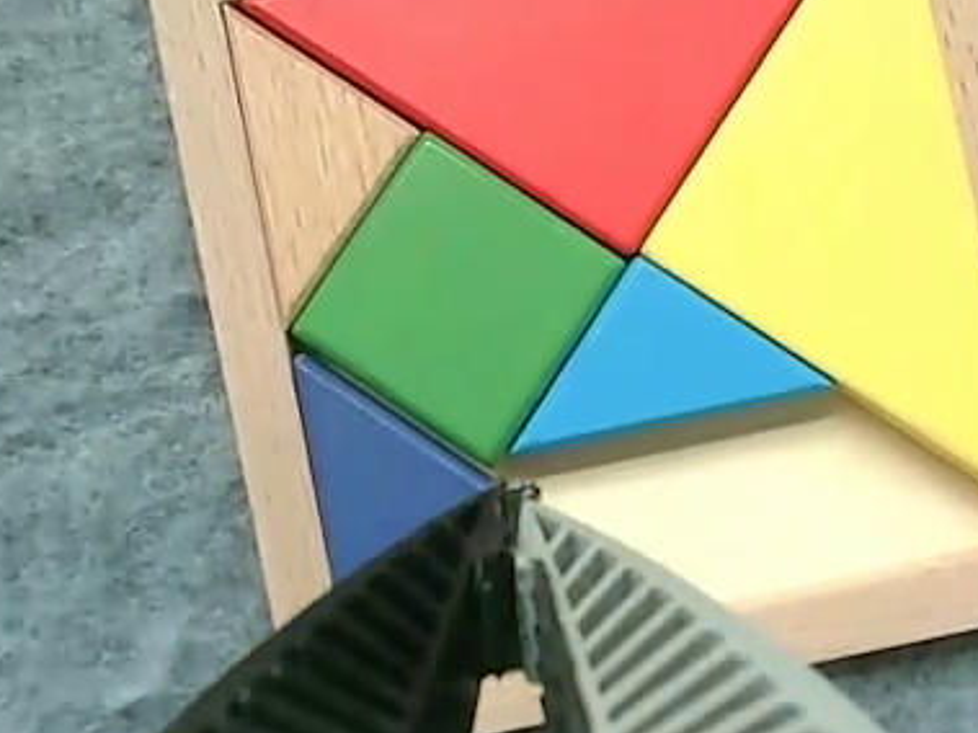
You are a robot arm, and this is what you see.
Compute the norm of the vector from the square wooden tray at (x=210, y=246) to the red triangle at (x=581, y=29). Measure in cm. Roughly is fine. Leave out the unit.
6

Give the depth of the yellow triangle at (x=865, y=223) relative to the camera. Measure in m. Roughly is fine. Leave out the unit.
0.17

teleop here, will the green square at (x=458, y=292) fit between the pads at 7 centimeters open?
yep

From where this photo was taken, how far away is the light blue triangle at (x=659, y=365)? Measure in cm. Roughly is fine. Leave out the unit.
17

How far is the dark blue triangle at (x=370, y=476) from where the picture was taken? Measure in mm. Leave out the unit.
167

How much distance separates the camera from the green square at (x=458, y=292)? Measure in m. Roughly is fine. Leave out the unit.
0.17

